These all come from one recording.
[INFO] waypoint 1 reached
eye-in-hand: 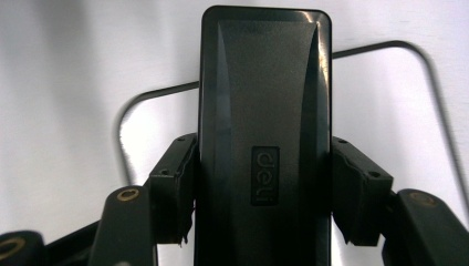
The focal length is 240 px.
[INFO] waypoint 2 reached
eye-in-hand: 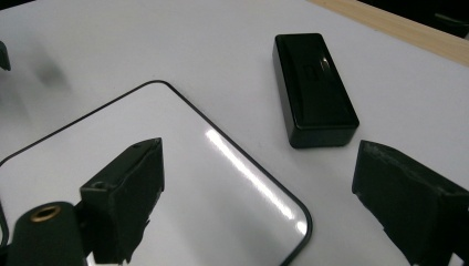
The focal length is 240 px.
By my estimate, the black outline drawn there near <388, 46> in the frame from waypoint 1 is 126 mm from the camera.
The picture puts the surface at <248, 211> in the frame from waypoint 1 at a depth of 77 mm.
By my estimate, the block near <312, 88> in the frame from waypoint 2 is 199 mm from the camera.
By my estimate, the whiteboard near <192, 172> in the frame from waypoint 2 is 184 mm from the camera.
